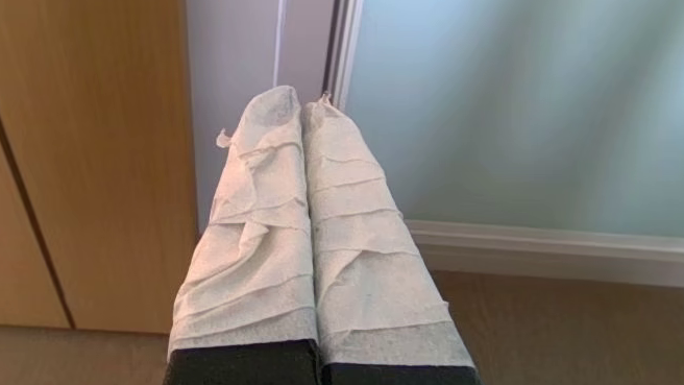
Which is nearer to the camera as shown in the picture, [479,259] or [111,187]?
[111,187]

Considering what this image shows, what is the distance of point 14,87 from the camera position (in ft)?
1.60

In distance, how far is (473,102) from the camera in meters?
0.75

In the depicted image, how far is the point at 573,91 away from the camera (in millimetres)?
738

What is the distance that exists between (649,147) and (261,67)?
44.6cm

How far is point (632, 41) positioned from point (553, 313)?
399 mm

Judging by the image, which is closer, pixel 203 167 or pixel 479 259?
pixel 203 167

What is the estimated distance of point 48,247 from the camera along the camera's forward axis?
0.67m

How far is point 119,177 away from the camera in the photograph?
58.7 centimetres

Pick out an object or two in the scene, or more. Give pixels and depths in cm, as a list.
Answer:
- door (48, 39): 45.5 cm

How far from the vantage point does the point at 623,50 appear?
2.289ft

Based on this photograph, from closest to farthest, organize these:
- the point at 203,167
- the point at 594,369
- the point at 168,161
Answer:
the point at 168,161 → the point at 203,167 → the point at 594,369

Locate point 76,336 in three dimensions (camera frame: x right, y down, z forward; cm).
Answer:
(-33.4, 18.2, 83.2)

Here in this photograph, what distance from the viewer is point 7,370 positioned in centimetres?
79.2

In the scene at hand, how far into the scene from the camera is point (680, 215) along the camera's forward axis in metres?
0.91

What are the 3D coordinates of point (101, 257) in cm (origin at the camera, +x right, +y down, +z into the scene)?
(-25.0, 6.8, 68.7)

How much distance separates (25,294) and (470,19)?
0.56 m

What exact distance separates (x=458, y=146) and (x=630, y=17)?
0.22 metres
